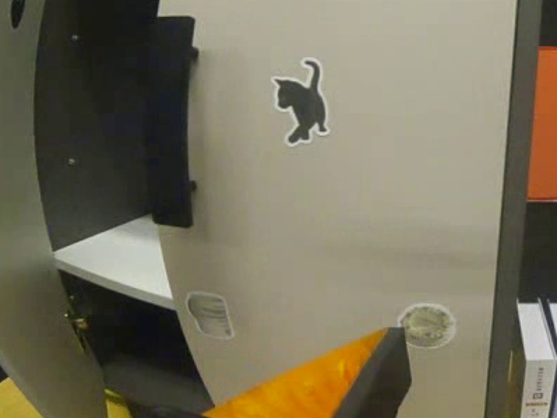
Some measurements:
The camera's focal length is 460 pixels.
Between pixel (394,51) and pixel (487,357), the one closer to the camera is pixel (394,51).
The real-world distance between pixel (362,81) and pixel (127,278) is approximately 15.2 in.
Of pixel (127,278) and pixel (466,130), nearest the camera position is pixel (466,130).
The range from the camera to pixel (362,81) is 11.4 in.
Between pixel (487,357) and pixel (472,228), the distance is 5.3 in.
